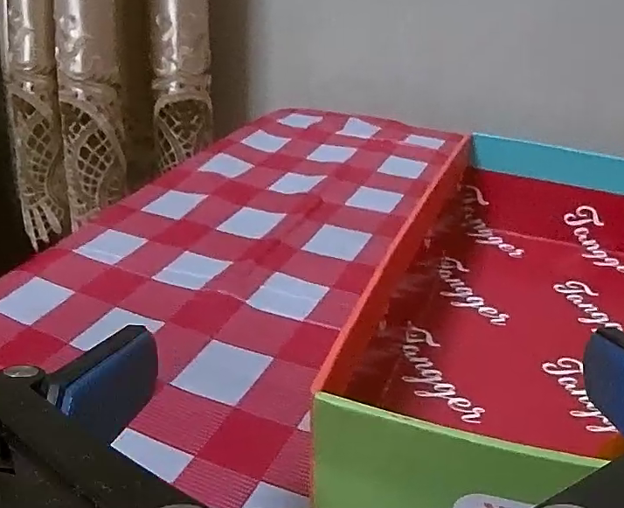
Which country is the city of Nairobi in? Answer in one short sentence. Nairobi is in Kenya.
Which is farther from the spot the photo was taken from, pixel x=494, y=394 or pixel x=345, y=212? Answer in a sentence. It's pixel x=345, y=212.
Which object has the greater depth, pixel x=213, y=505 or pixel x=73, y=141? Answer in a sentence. That's pixel x=73, y=141.
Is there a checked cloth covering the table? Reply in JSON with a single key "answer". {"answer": "yes"}
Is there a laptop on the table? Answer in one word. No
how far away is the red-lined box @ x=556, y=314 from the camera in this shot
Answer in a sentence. It's roughly 29.7 cm from the lens.
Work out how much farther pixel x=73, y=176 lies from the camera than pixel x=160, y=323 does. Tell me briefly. About 28.7 cm further away.
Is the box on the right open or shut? Open at the top
